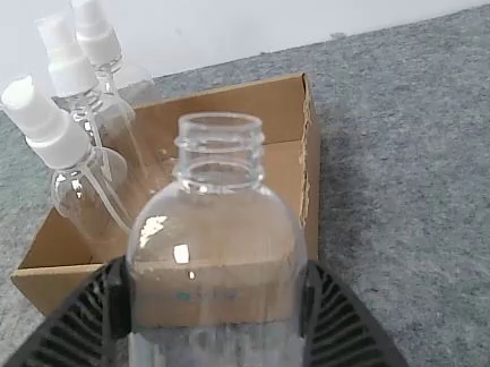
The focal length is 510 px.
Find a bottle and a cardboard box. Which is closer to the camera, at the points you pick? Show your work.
Bottle: at (217, 252), depth ≈ 11.3 cm
Cardboard box: at (285, 152), depth ≈ 36.3 cm
Comparison: 11.3 < 36.3
Answer: bottle
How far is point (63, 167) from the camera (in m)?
0.233
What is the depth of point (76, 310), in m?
0.106
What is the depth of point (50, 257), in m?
0.303
